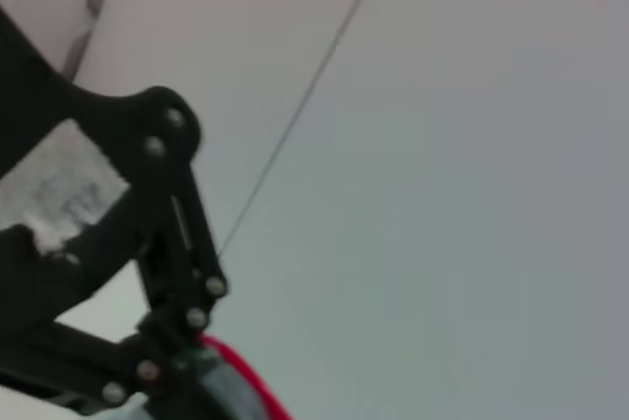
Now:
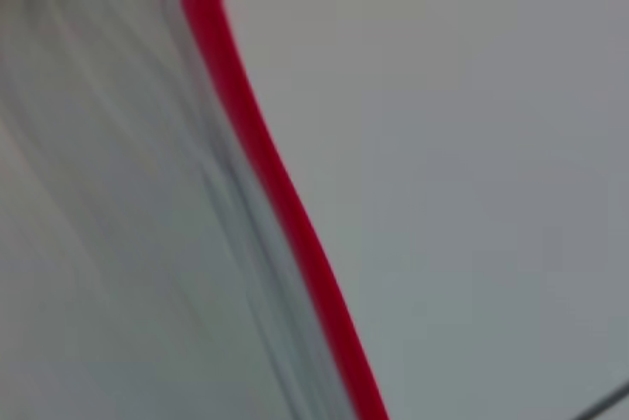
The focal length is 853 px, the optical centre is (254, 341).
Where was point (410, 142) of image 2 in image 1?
[507, 372]
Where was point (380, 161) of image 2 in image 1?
[481, 391]
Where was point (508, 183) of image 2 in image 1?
[605, 409]
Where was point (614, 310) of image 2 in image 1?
out of view
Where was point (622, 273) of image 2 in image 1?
out of view
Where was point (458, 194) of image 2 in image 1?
out of view
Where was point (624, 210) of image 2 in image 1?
out of view
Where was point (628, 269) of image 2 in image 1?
out of view
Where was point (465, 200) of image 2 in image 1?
out of view
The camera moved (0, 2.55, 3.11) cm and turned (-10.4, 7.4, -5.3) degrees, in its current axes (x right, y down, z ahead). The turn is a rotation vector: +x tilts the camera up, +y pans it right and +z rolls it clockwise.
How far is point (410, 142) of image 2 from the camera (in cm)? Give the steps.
In image 1: (507, 372)
Lens distortion: small
With the camera's turn undone = (507, 372) rotated by (10.4, -7.4, 5.3) degrees = (396, 236)
Disparity in y = 236 - 142 = 94 px
Pixels from centre = 236 - 341 = -105 px
Depth = (focal length * move down - pixels from centre * move ahead) / disparity = (853 * 2.55 - (-105) * 3.11) / 94 = (2175.15 - (-326.55)) / 94 = 2501.7 / 94 = 26.6 cm
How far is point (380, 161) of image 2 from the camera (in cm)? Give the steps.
In image 1: (481, 391)
Lens distortion: small
With the camera's turn undone = (481, 391) rotated by (10.4, -7.4, 5.3) degrees = (369, 252)
Disparity in y = 252 - 161 = 91 px
Pixels from centre = 252 - 341 = -89 px
Depth = (focal length * move down - pixels from centre * move ahead) / disparity = (853 * 2.55 - (-89) * 3.11) / 91 = (2175.15 - (-276.79)) / 91 = 2451.94 / 91 = 26.9 cm
